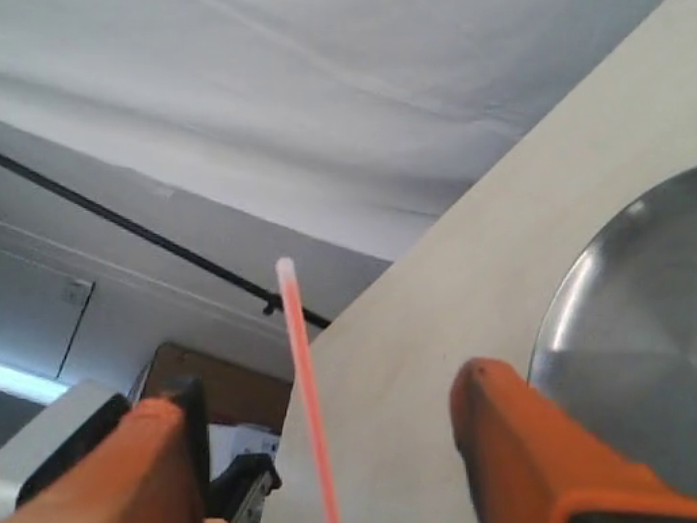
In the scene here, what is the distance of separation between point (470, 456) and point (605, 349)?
1.264ft

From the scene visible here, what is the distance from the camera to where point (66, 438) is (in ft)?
0.793

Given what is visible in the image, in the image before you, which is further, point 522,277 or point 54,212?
point 54,212

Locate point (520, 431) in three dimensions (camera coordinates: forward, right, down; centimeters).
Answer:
(9.1, 2.3, 2.3)

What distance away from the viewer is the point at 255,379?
99.54 inches

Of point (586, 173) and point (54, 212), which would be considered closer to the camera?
point (586, 173)

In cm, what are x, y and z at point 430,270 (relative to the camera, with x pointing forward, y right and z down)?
(81.1, 9.9, 1.1)

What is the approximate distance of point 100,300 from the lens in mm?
2146

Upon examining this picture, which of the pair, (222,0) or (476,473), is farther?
(222,0)

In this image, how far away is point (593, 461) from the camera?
84 millimetres

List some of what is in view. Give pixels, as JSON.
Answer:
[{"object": "stick", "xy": [305, 391]}]

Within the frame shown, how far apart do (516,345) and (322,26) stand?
0.436 meters

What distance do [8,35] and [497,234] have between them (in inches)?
26.55

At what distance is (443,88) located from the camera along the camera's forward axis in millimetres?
821

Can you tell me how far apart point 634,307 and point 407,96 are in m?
0.465

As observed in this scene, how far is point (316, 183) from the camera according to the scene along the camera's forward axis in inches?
39.10

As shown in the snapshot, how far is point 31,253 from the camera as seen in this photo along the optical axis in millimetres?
1862

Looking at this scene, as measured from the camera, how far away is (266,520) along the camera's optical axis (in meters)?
1.067
